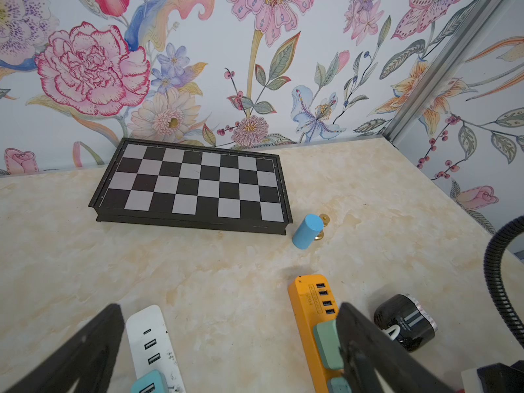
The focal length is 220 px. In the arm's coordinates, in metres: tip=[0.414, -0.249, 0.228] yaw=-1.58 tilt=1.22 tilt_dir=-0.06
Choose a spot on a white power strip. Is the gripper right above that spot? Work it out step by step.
White power strip: at (147, 332)
Where the gripper would land: (204, 374)
Offset right in the picture: about -0.069 m
Offset up in the picture: about 0.032 m
Picture right, in the arm's axes = (cos(yaw), sin(yaw)) = (cos(-1.58), sin(-1.58)) = (-0.009, -1.000)
Picture up, in the arm's axes = (-sin(yaw), cos(yaw)) = (1.000, -0.009)
Move = offset right * picture right + offset up * picture up = -0.069 * (-0.009, -1.000) + 0.032 * (1.000, -0.009) = (0.033, 0.069) m
New position = tip + move = (0.414, -0.249) + (0.033, 0.069) = (0.447, -0.180) m
Length of the move = sqrt(0.033^2 + 0.069^2) = 0.076 m
Lined up (within 0.02 m)? 0.076 >= 0.02, so no
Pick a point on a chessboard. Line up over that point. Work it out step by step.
Chessboard: at (171, 184)
Where the gripper would land: (204, 374)
Offset right in the picture: about -0.077 m
Offset up in the picture: about 0.233 m
Picture right, in the arm's axes = (cos(yaw), sin(yaw)) = (cos(-1.58), sin(-1.58)) = (-0.009, -1.000)
Picture up, in the arm's axes = (-sin(yaw), cos(yaw)) = (1.000, -0.009)
Move = offset right * picture right + offset up * picture up = -0.077 * (-0.009, -1.000) + 0.233 * (1.000, -0.009) = (0.234, 0.075) m
New position = tip + move = (0.414, -0.249) + (0.234, 0.075) = (0.648, -0.174) m
Length of the move = sqrt(0.234^2 + 0.075^2) = 0.246 m
Already lined up (within 0.02 m)? 0.246 >= 0.02, so no
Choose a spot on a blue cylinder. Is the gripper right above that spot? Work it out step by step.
Blue cylinder: at (310, 227)
Where the gripper would land: (204, 374)
Offset right in the picture: about 0.144 m
Offset up in the picture: about 0.162 m
Picture right, in the arm's axes = (cos(yaw), sin(yaw)) = (cos(-1.58), sin(-1.58)) = (-0.009, -1.000)
Picture up, in the arm's axes = (-sin(yaw), cos(yaw)) = (1.000, -0.009)
Move = offset right * picture right + offset up * picture up = 0.144 * (-0.009, -1.000) + 0.162 * (1.000, -0.009) = (0.161, -0.145) m
New position = tip + move = (0.414, -0.249) + (0.161, -0.145) = (0.575, -0.394) m
Length of the move = sqrt(0.161^2 + (-0.145)^2) = 0.217 m
Lined up (within 0.02 m)? 0.217 >= 0.02, so no
